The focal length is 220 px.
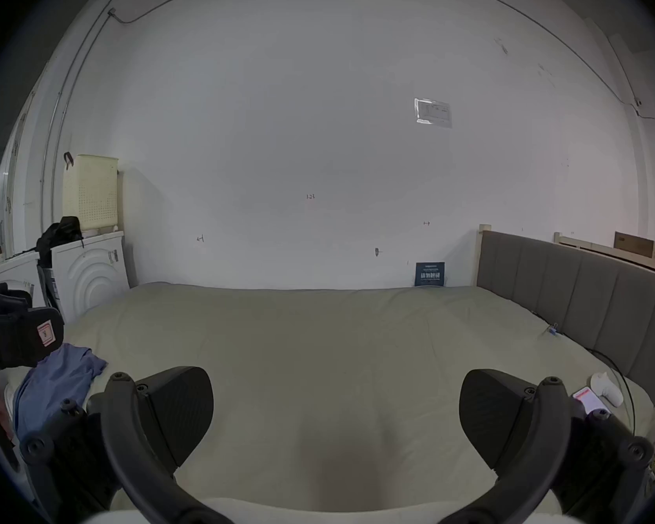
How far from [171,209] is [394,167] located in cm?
127.7

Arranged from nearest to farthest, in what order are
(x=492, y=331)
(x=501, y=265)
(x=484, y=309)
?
(x=492, y=331) < (x=484, y=309) < (x=501, y=265)

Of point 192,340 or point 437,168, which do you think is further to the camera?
point 437,168

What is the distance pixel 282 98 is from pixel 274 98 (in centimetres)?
4.1

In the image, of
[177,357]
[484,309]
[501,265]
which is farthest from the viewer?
[501,265]

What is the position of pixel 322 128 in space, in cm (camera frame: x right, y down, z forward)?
(-3.3, -67.2, 99.7)

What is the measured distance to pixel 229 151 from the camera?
1025mm

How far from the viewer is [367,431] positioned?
322 millimetres

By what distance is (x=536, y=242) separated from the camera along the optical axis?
0.615 meters

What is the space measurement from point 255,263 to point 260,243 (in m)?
0.113

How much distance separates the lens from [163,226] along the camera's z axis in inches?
44.00

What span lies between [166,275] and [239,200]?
27.33 inches

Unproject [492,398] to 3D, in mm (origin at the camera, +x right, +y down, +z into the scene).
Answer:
(64, 55, 61)

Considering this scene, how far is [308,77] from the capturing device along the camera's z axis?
0.927 m

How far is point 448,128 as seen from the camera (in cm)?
96.8

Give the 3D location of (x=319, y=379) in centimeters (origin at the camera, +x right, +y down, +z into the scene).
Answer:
(-2.1, 27.2, 47.1)

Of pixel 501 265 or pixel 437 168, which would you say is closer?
pixel 501 265

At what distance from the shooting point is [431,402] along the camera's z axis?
14.45 inches

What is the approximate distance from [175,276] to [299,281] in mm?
793

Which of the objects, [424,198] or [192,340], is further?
[424,198]

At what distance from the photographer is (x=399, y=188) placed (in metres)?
1.056

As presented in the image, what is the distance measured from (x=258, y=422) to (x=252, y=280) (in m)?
0.896

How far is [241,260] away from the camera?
1.148 metres
